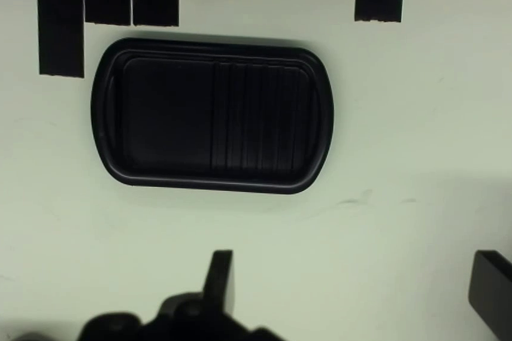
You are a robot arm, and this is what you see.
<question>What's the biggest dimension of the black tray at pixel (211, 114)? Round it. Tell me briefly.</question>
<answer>About 26 cm.</answer>
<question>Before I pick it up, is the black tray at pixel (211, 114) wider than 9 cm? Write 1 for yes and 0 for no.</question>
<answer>1</answer>
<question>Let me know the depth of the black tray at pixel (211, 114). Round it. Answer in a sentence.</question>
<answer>It's 49 cm away.</answer>
